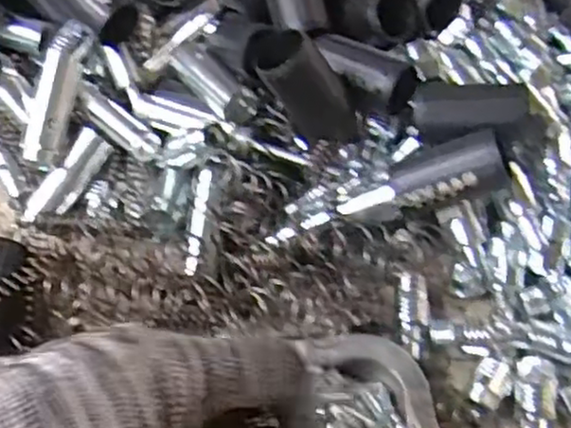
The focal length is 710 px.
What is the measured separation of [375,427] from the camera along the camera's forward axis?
0.369 m

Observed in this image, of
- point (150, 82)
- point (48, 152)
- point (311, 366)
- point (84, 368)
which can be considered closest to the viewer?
point (84, 368)

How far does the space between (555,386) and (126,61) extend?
0.325m

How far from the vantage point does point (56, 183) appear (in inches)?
16.91

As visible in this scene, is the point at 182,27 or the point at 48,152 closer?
the point at 48,152

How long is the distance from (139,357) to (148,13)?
1.054 feet

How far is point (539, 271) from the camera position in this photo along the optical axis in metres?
0.428

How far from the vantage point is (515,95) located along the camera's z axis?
1.353 feet

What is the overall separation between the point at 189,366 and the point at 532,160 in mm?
296

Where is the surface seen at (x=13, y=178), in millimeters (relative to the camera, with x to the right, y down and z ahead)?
(-172, -22, 435)

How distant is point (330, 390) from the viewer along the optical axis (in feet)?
1.237

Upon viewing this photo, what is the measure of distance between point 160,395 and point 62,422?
2.9 cm

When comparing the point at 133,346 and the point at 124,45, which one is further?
the point at 124,45

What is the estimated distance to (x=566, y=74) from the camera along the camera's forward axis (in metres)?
0.482

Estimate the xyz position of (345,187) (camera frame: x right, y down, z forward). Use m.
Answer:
(0.036, -0.016, 0.436)

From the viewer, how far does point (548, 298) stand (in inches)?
16.97

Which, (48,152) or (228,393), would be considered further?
(48,152)

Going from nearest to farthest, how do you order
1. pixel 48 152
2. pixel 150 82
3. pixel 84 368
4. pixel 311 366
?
pixel 84 368
pixel 311 366
pixel 48 152
pixel 150 82

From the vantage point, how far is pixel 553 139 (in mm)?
440

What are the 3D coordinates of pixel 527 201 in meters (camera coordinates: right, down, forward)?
(0.140, -0.007, 0.423)

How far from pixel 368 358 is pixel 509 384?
85 millimetres

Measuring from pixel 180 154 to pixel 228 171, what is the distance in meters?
0.050

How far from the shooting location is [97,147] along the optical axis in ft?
1.437
